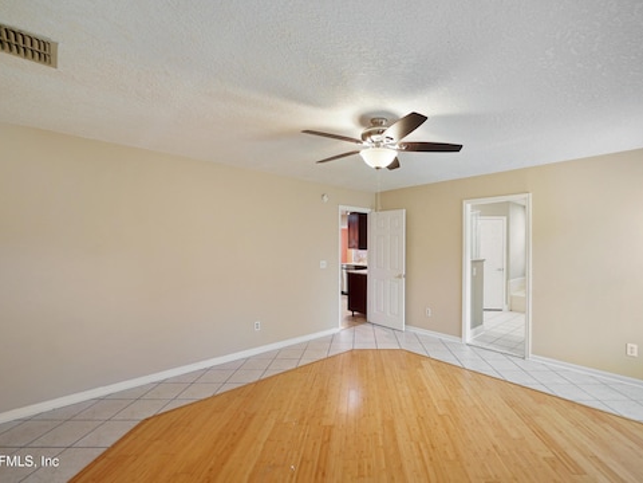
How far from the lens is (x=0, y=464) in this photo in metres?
2.26

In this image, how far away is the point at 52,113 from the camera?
2575mm

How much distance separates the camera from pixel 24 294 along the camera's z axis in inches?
113

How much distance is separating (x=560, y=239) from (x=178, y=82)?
4.02m

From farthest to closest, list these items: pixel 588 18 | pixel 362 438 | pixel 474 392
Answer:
pixel 474 392 → pixel 362 438 → pixel 588 18

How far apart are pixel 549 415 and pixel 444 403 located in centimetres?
89

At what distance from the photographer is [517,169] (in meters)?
3.37

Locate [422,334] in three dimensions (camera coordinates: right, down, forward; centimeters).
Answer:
(173, 154, 450)

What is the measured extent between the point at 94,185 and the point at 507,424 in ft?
14.2

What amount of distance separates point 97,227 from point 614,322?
5.40m

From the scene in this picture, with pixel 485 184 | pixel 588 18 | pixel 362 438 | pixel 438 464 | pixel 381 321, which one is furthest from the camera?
pixel 381 321

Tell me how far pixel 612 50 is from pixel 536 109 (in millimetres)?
653

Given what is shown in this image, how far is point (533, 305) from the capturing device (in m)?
3.22

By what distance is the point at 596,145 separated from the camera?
2.46 meters

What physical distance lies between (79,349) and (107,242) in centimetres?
102

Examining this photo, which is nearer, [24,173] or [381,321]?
[24,173]

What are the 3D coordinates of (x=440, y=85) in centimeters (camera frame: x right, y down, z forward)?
(77, -98, 169)

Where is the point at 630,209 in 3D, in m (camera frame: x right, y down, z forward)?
(3.26, -0.33, 2.51)

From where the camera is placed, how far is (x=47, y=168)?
295 cm

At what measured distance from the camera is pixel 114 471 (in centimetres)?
208

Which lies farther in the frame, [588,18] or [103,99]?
[103,99]

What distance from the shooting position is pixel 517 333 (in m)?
4.26
